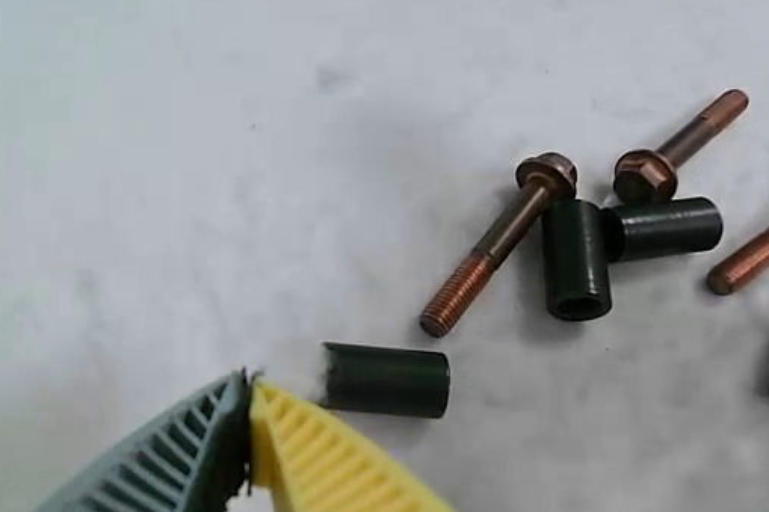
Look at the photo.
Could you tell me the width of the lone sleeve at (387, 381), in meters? 0.017 m
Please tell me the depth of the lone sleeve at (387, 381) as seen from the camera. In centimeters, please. Roughly 17.7 cm.
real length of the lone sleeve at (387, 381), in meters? 0.033 m or so.
